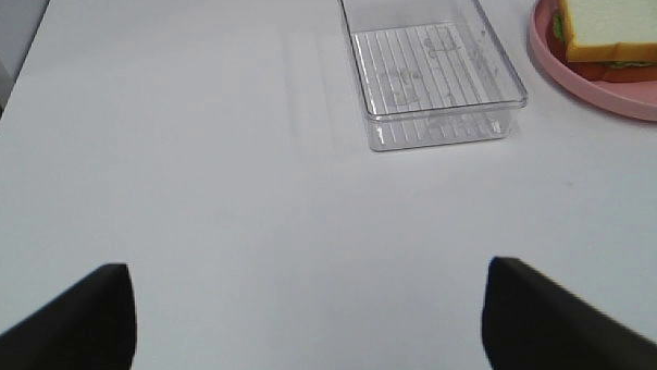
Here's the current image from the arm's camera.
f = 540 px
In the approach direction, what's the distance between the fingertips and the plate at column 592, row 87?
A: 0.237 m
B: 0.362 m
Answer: B
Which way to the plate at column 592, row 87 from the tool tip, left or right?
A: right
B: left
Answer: A
